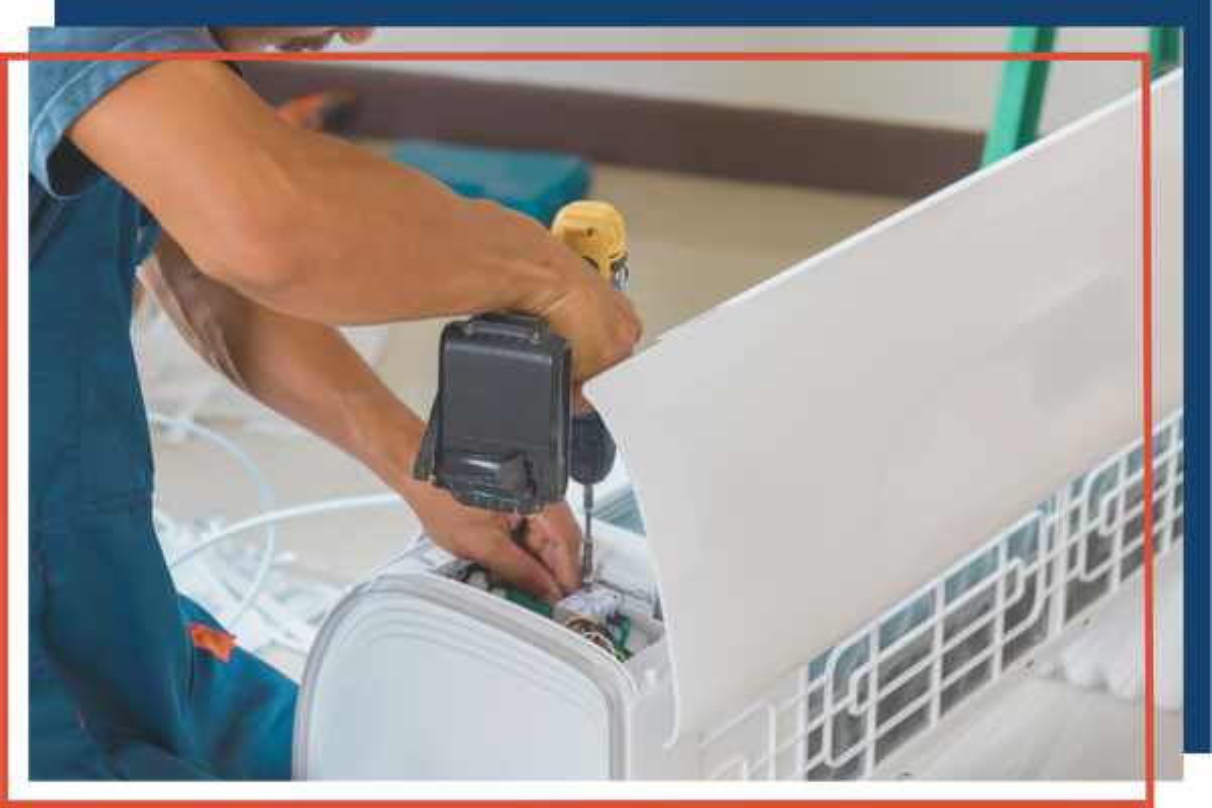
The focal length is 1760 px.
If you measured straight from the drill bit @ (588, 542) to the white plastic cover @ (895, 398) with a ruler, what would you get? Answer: I'd say 0.27 metres.
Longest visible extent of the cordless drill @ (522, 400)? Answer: Around 0.22 metres long.
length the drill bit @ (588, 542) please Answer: close to 0.08 metres
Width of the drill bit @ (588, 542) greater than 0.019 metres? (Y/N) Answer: N
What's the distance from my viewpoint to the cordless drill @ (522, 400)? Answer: 1.17 metres, roughly.
